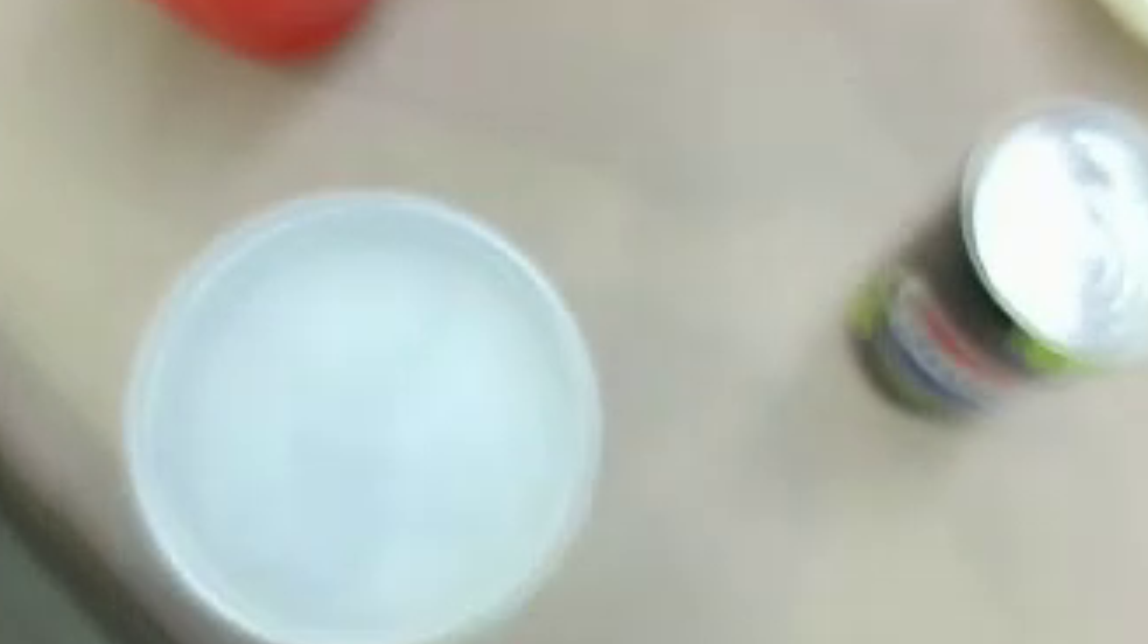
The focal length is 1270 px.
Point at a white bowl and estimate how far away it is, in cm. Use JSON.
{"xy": [365, 425], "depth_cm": 34.7}
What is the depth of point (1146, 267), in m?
0.22
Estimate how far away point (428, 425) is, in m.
0.34
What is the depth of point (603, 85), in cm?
35.1
